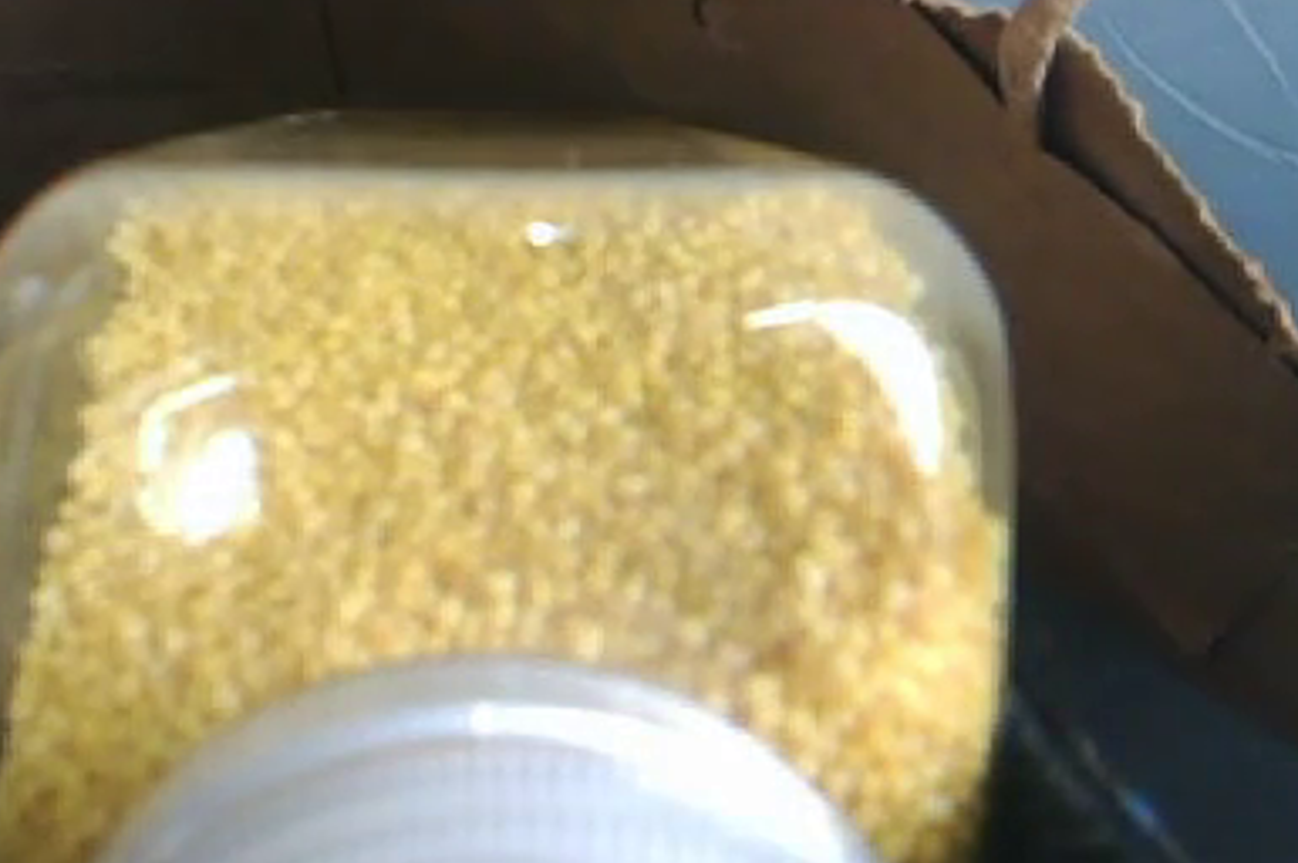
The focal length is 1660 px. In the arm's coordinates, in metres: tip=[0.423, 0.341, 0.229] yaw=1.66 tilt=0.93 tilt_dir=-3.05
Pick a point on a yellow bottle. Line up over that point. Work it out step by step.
Yellow bottle: pixel (487, 480)
Spot straight below the gripper: (469, 675)
Error right in the picture ≈ -0.001 m
Error up in the picture ≈ -0.004 m
Picture right, in the arm's axes = (cos(yaw), sin(yaw)) = (cos(1.66), sin(1.66)) = (-0.089, 0.996)
Picture up, in the arm's axes = (-sin(yaw), cos(yaw)) = (-0.996, -0.089)
Move = error right · picture right + error up · picture up = -0.001 · (-0.089, 0.996) + (-0.004) · (-0.996, -0.089) = (0.004, -0.001) m
New position = tip + move = (0.423, 0.341) + (0.004, -0.001) = (0.427, 0.340) m
Length of the move = √(0.004² + (-0.001)²) = 0.004 m
Lined up to begin with (within 0.02 m)? 0.004 < 0.02, so yes
